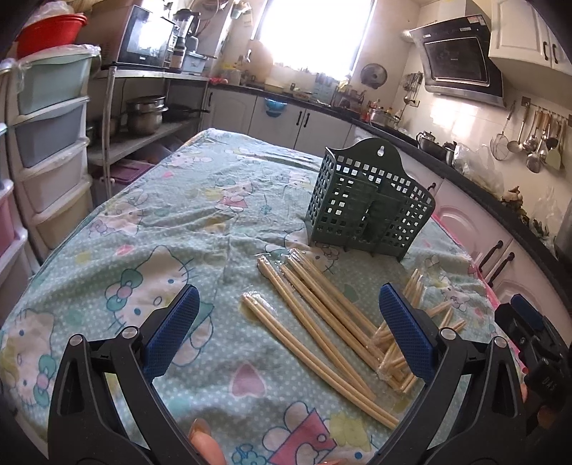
(1) If you measured straight from the table at <107, 250> to the point at <174, 236> with a ruler, what would you get? If it isn't there, say "absent".
Solution: about 88 mm
(2) Locate a dark green slotted utensil holder and estimate the distance from the camera (millimetres). If it isn't there, say "absent".
Solution: <368, 204>, 275 mm
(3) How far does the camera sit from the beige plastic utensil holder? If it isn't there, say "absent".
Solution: absent
(4) Camera-to-point at <292, 315> range?
Solution: about 200 mm
(5) How far is the point at <140, 190> from the point at <392, 53>?
Solution: about 2705 mm
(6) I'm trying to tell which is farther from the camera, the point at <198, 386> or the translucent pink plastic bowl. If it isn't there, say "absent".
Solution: absent
